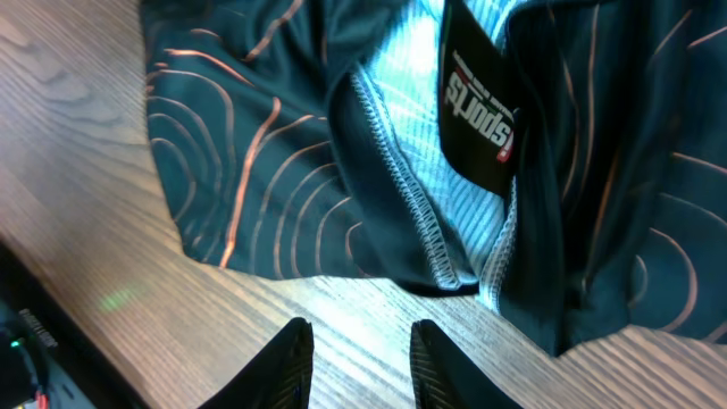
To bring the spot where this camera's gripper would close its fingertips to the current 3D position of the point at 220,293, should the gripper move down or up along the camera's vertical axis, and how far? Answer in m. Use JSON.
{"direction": "down", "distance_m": 0.021}

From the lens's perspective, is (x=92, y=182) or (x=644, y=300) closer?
(x=644, y=300)

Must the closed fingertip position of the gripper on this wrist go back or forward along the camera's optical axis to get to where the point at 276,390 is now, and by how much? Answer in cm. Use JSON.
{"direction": "back", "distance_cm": 2.8}

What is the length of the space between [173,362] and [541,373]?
0.796 ft

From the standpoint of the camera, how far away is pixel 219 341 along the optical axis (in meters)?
0.236

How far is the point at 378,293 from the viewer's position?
177 millimetres

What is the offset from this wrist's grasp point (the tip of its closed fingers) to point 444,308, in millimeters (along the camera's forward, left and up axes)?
(69, -38, -12)

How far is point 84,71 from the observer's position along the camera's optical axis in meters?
0.239

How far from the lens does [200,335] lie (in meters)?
0.244

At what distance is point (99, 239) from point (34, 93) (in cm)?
11.7

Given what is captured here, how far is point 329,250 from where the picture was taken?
0.593 ft

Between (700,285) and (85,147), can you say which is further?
(85,147)

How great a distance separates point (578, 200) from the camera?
0.126 metres

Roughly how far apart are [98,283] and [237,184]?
7.18 inches

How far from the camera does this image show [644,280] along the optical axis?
128 millimetres

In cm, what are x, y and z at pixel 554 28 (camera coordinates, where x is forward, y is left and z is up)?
(11.8, -6.3, 5.6)

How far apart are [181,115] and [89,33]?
9.4cm

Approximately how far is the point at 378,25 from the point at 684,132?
0.109 metres

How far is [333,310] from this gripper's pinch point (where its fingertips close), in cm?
10.0

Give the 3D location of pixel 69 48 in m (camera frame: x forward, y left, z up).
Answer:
(0.241, 0.192, 0.102)

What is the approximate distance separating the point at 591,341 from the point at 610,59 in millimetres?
102

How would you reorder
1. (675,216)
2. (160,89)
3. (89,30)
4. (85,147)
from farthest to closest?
(85,147) → (89,30) → (160,89) → (675,216)

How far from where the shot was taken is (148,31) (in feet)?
0.677

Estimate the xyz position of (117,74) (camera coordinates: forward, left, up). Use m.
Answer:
(0.226, 0.150, 0.080)

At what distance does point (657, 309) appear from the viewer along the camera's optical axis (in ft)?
0.422

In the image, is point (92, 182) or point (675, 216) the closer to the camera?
point (675, 216)

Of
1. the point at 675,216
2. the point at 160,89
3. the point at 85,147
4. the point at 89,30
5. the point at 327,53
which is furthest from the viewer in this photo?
the point at 85,147
